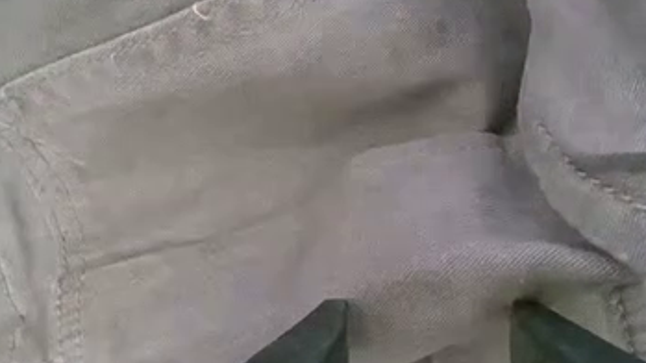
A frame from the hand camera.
how about the grey garment at 435,247, is it farther than 3 inches from the camera
Answer: Yep
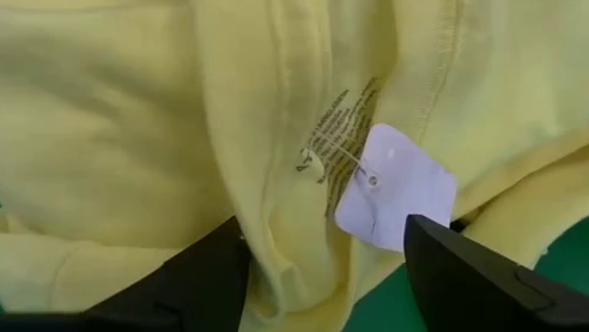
how about the surface at 236,326, is it farther than 8 inches from the camera
Answer: Nope
